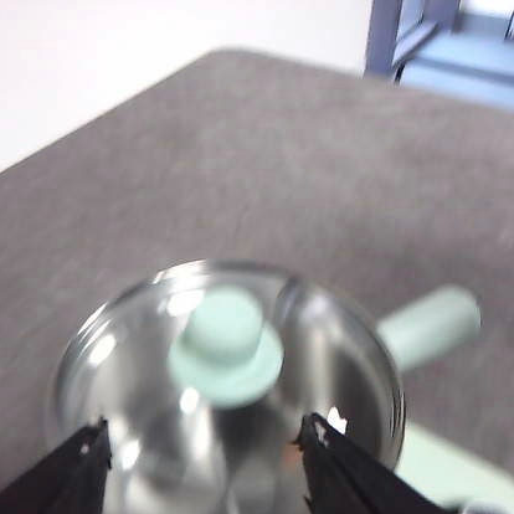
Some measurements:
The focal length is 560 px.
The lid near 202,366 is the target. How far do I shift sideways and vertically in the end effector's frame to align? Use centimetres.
left 0.2 cm, then down 4.2 cm
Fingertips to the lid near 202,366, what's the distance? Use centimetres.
12.0 cm
